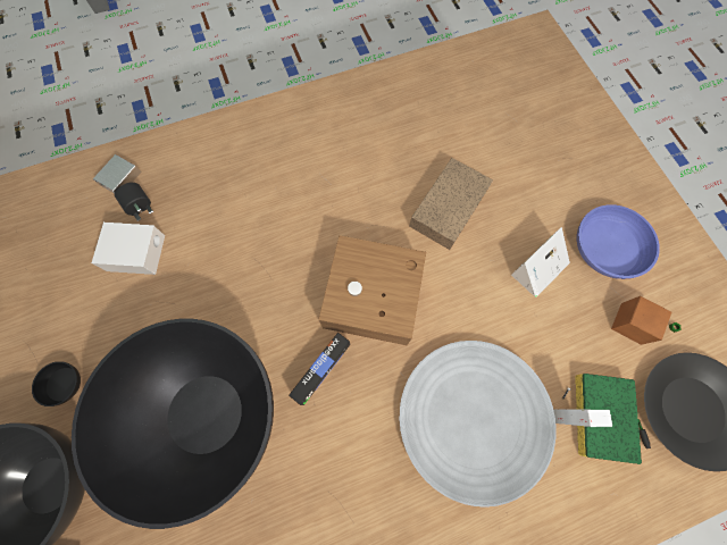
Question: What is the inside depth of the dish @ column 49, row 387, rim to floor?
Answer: 1.7 centimeters

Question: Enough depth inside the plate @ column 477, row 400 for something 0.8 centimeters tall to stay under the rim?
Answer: Yes

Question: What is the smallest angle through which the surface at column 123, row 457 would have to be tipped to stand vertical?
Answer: 32 deg

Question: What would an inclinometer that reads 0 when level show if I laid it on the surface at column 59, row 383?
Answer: 0 deg

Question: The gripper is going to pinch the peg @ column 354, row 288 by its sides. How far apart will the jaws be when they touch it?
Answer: 1.9 centimeters

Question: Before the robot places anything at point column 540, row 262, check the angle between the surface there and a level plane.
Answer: 48 deg

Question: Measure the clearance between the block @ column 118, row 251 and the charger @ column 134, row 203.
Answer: 1.8 centimeters

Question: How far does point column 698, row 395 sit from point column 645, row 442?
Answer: 10.9 centimeters

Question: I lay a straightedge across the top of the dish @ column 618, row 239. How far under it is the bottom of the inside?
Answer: 2.5 centimeters

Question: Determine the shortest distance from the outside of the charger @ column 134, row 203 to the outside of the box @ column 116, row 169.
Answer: 1.2 centimeters

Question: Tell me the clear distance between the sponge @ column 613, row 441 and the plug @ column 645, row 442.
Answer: 1.1 centimeters

